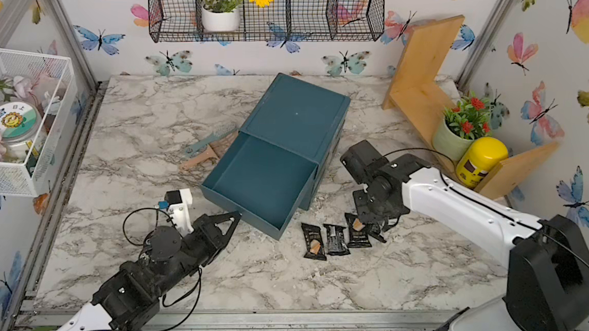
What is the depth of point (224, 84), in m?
1.230
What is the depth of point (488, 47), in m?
1.121
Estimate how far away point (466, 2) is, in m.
1.035
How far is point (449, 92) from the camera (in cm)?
120.4
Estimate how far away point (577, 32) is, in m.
0.818
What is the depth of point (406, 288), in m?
0.847
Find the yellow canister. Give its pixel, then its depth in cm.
(484, 154), 84.2 cm
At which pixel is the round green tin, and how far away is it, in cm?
(18, 121), 66.6 cm
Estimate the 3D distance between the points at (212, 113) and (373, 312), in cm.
66.1
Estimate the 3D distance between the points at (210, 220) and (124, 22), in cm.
67.9
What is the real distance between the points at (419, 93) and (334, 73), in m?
0.269
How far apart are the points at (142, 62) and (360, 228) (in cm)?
80.3
